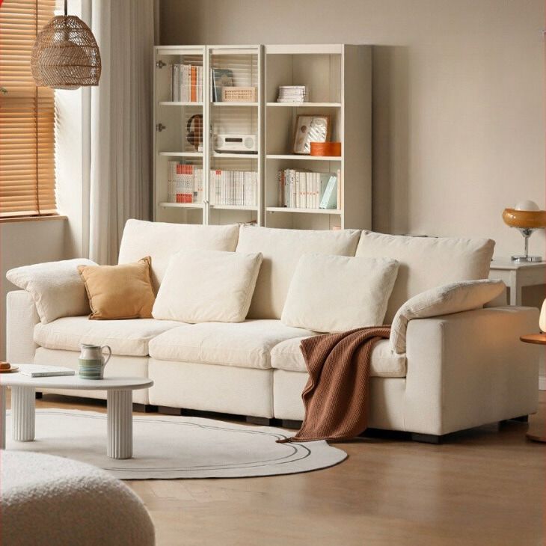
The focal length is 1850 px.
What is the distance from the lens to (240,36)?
486 inches

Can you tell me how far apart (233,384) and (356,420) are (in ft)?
3.03

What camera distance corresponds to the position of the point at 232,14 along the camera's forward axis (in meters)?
12.4

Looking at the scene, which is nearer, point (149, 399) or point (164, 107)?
point (149, 399)

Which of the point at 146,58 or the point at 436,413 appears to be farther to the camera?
the point at 146,58

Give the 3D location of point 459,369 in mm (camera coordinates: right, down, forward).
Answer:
(836, 434, 8281)

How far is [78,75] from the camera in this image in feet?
31.6

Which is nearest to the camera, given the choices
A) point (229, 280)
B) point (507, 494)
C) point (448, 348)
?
point (507, 494)

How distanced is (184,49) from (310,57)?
0.93 m

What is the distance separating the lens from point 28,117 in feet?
38.5

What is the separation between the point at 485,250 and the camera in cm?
896

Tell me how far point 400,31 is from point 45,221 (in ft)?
8.36

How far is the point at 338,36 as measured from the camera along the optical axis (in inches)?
461

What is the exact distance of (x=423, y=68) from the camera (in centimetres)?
1120

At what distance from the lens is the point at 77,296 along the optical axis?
33.4 feet

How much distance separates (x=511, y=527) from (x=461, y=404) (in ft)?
7.00

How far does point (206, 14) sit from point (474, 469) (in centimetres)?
585

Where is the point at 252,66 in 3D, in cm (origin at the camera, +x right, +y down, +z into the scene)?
(-13, -132, 1177)

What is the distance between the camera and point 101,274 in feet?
33.4

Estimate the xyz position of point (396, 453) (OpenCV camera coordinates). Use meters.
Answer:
(0.53, 0.78, 7.97)

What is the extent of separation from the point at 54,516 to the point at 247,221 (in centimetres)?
838

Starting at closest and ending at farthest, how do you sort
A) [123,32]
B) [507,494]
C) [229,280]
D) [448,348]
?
[507,494], [448,348], [229,280], [123,32]

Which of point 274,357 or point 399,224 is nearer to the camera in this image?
point 274,357
